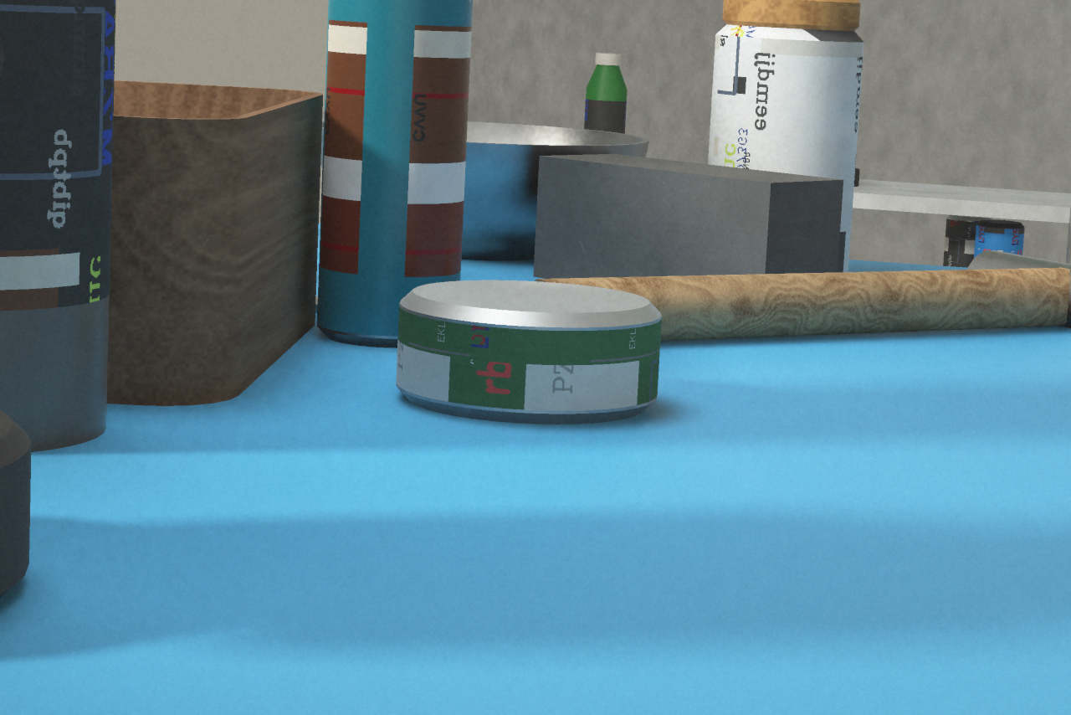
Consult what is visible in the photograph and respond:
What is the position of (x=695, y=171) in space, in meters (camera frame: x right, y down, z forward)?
(0.071, -0.082, 1.071)

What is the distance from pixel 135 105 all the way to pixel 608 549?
1.404 feet

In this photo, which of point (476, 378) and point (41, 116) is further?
point (476, 378)

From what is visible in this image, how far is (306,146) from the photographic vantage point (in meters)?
0.890

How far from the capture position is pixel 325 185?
0.893m

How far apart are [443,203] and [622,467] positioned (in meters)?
0.222

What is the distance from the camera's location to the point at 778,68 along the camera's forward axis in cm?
111.1

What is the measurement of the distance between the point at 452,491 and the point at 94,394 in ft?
0.380

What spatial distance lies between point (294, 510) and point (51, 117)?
0.438 ft

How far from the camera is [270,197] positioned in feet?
2.678

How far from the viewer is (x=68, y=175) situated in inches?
26.32

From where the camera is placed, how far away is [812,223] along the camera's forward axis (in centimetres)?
105.2

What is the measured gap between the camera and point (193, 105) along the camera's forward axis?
3.122 ft

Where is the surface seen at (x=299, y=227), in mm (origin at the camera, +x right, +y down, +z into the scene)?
(-86, -48, 886)

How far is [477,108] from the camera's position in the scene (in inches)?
241.03

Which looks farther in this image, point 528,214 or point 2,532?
point 528,214

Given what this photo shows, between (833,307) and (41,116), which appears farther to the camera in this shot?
(833,307)
